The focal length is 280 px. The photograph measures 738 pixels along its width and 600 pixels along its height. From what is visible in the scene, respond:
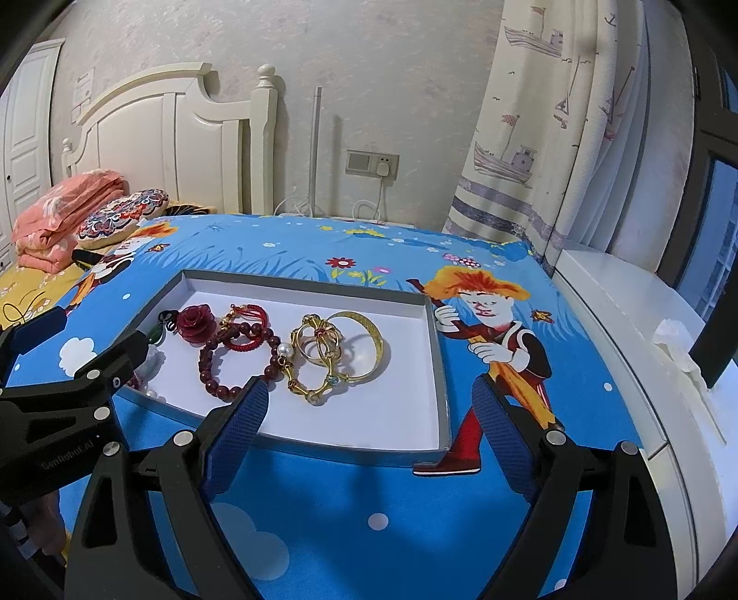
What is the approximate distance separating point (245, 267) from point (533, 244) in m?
0.512

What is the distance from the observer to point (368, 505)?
0.491ft

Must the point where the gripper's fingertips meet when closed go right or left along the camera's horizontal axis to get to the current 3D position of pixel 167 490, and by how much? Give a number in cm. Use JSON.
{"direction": "left", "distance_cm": 5.1}

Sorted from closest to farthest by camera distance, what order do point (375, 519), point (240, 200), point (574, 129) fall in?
1. point (375, 519)
2. point (574, 129)
3. point (240, 200)

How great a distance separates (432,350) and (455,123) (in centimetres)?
86.1

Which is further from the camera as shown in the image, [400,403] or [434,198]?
[434,198]

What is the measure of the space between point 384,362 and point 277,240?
0.296 meters

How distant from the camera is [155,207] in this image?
678mm

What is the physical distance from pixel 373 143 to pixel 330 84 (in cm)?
26.5

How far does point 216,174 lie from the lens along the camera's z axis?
34.59 inches

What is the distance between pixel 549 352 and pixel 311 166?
84.0 centimetres

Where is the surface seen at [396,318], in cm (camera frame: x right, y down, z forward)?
(2.7, 1.4, 30.2)

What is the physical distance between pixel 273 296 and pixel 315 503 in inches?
8.50

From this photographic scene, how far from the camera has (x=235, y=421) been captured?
79mm

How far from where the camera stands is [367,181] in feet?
3.018

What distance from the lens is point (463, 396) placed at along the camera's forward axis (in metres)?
0.229

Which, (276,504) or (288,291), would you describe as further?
(288,291)

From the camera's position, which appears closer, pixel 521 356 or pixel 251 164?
pixel 521 356

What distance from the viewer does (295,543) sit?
122mm

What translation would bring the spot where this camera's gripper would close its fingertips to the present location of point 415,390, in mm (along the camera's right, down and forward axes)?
(36, 34, 100)

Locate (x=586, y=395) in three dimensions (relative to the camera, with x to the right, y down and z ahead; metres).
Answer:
(0.230, 0.096, 0.230)

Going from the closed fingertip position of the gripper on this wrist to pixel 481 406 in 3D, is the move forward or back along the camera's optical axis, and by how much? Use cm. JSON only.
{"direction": "back", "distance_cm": 2.9}

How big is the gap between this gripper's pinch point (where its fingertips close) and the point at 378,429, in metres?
0.088

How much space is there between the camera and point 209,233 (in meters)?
0.432

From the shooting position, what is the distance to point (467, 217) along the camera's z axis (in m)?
0.658

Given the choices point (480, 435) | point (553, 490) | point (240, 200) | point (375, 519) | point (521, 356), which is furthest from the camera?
point (240, 200)

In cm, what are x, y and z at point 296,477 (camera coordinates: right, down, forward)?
(-5.0, 11.4, 16.0)
